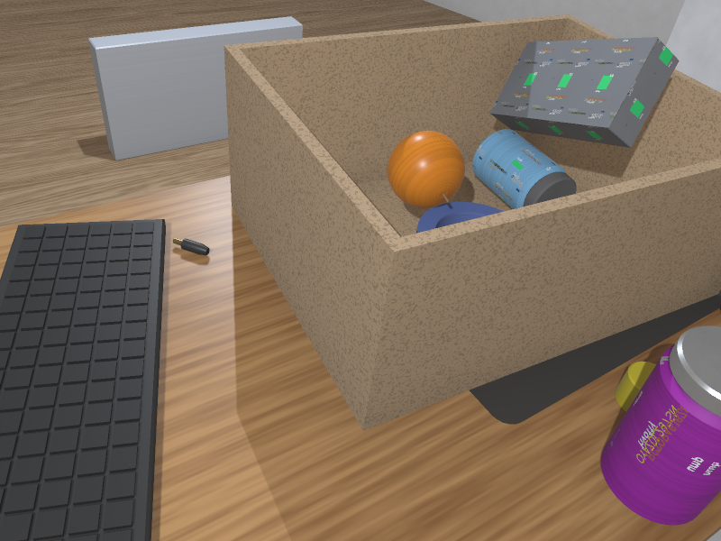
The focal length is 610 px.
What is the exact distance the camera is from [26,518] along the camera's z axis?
0.363 meters

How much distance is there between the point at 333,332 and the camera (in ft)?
1.503

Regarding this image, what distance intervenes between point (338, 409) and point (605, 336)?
0.254 meters

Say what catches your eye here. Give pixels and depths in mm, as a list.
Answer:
- plug [192, 246]: 575 mm
- box [586, 88]: 569 mm
- jar [519, 170]: 642 mm
- keyboard [80, 380]: 440 mm

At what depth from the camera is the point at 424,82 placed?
64.6 centimetres

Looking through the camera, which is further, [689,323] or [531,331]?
[689,323]

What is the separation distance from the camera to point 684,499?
0.391 m

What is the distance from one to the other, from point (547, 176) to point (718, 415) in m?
0.334

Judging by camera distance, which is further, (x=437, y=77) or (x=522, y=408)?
(x=437, y=77)

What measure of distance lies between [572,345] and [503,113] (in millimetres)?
266

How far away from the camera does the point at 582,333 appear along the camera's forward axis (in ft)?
1.710

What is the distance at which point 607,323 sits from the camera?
53.3cm

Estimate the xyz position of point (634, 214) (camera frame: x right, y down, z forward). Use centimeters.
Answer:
(19.5, -4.0, 43.6)

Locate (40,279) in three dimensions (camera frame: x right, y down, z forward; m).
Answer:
(-0.268, 0.008, 0.513)

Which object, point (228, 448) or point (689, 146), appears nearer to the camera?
point (228, 448)

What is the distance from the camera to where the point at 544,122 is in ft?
1.984

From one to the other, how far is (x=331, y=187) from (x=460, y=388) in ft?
0.638

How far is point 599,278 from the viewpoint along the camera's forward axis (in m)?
0.473
